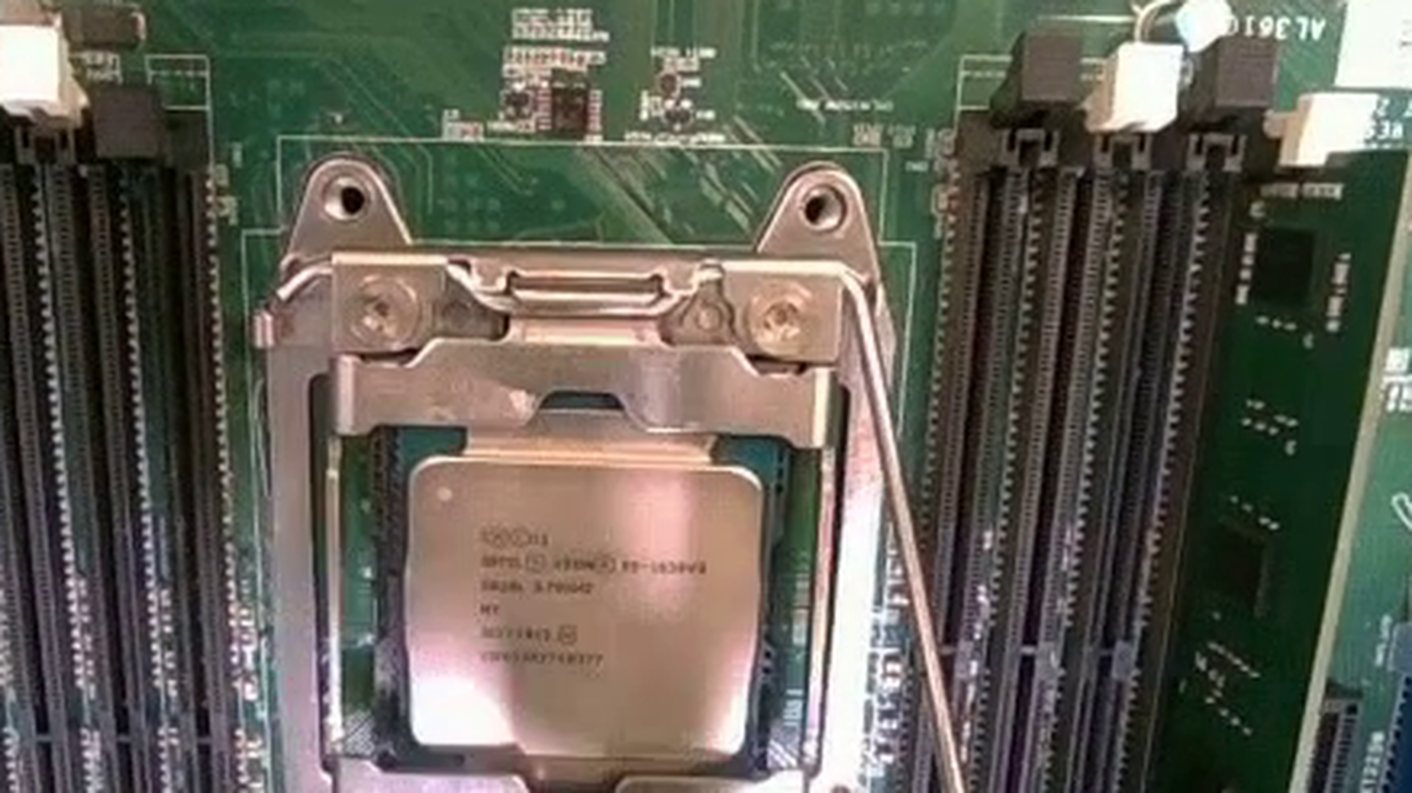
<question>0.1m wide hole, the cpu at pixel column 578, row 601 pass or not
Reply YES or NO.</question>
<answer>YES.</answer>
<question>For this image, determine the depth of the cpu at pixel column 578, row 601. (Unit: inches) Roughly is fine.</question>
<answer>Depth: 6in.</answer>
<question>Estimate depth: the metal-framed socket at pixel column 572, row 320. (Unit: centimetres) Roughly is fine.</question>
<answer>I'd estimate 15cm.</answer>
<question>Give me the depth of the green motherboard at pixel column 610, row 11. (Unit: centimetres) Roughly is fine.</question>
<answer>Maybe 14cm.</answer>
